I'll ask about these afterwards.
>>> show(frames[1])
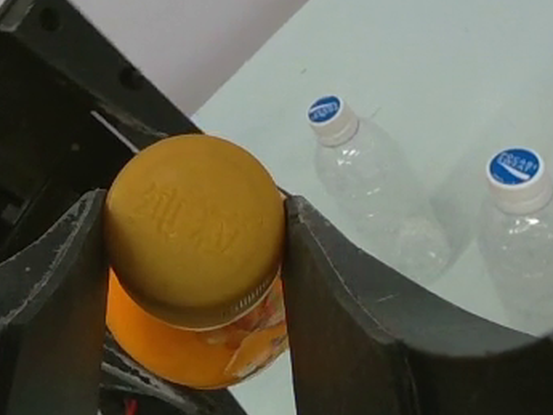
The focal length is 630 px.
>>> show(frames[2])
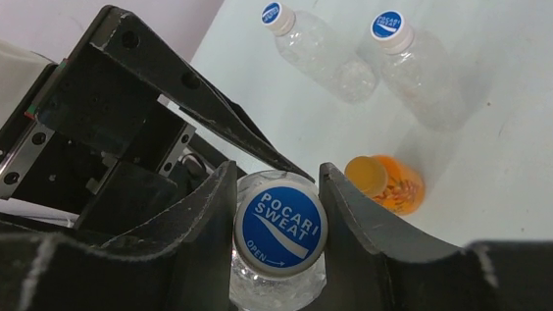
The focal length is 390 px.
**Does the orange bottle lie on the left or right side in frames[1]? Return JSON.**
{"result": "left"}

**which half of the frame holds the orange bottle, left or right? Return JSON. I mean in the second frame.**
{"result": "right"}

